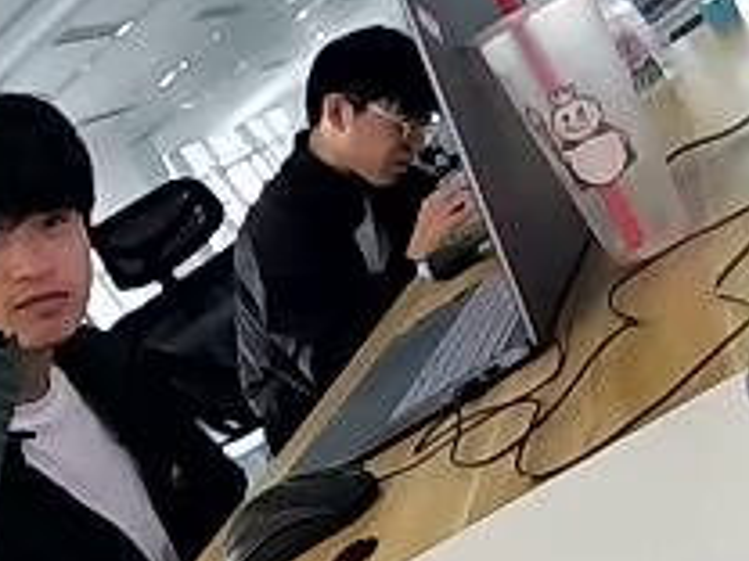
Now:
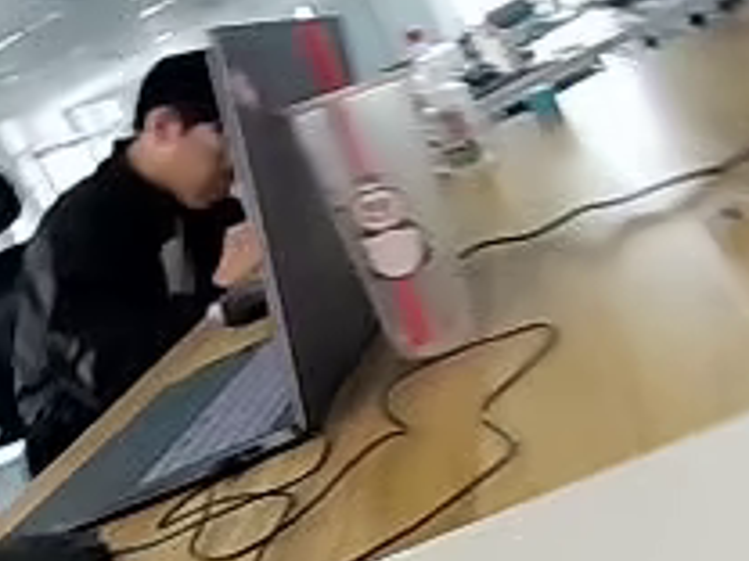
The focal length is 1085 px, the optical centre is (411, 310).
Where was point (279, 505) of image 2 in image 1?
[527, 409]
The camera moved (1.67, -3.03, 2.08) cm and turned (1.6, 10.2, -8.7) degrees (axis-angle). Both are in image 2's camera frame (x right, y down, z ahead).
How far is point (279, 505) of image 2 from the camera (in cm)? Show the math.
In image 1: (527, 409)
Lens distortion: small
Corrected for the turn = (527, 409) rotated by (-1.6, -10.2, 8.7) degrees = (315, 441)
Disparity in y = 441 − 505 = -64 px
Pixels from centre = 441 − 310 = 131 px
Depth = (focal length × move down − pixels from centre × move ahead) / disparity = (1085 × (-3.03) − 131 × 2.08) / (-64) = (-3287.55 − 272.48) / (-64) = -3560.03 / (-64) = 55.6 cm
